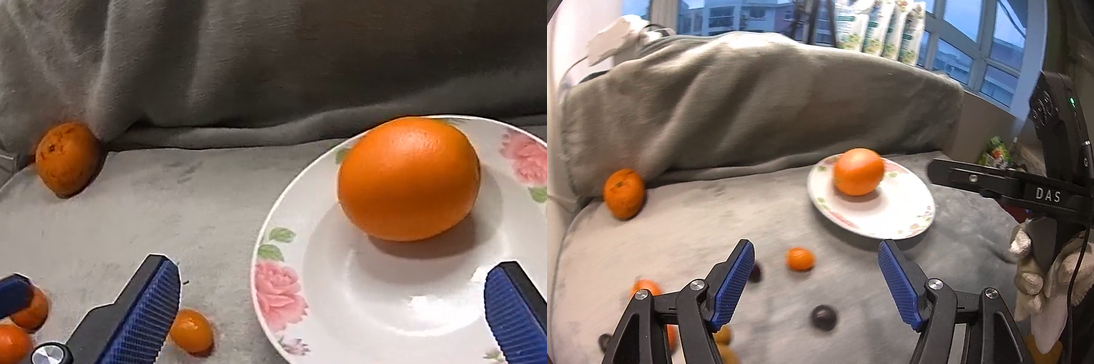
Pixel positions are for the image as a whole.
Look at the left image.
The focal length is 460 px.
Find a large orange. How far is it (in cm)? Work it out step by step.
Pixel: (408, 178)
Opposite edges: (337, 180), (480, 180)
Apparent size = 480 − 337 = 143 px
Physical size ≈ 7.5 cm
Distance from the camera = focal length × physical size ÷ apparent size = 460 × 7.5 ÷ 143 = 24.1 cm
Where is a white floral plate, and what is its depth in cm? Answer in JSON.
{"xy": [284, 290], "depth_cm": 23.1}
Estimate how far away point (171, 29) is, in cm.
32.3
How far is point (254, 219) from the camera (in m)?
0.31
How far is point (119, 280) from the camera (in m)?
0.30
